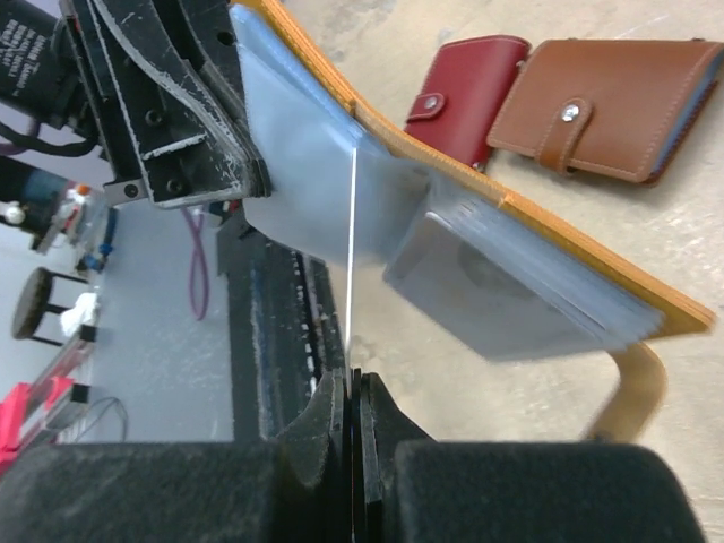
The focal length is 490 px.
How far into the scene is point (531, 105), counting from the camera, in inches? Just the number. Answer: 12
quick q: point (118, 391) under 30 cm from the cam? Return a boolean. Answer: False
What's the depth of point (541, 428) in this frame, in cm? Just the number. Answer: 25
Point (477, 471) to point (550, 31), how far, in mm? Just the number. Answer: 363
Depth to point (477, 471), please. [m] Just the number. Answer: 0.03
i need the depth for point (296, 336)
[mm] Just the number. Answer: 421
